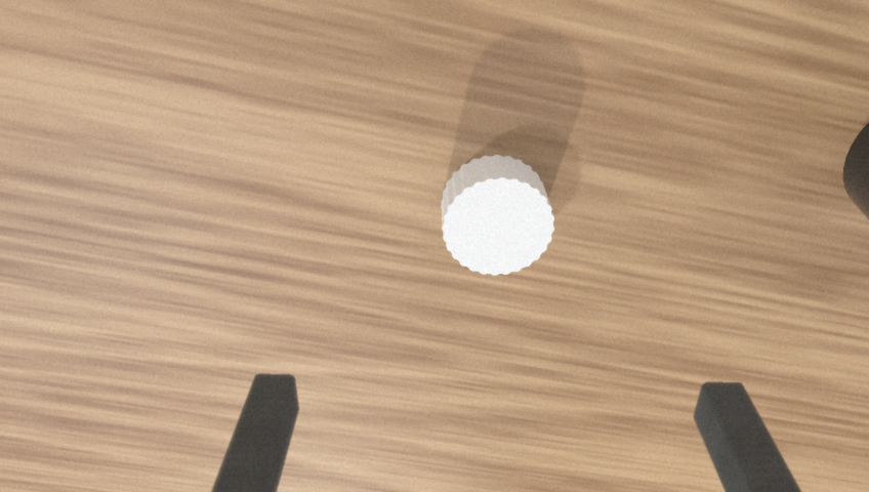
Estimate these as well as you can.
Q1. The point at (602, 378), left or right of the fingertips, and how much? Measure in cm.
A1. 5.5 right

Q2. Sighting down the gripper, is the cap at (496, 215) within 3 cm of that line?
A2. Yes

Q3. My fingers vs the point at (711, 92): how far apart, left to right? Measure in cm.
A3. 7.4 right

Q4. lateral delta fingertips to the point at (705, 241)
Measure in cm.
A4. 8.4 right

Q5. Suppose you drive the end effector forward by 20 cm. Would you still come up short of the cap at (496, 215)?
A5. No

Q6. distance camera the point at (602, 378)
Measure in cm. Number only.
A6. 27.6

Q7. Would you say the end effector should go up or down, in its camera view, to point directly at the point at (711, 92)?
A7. up

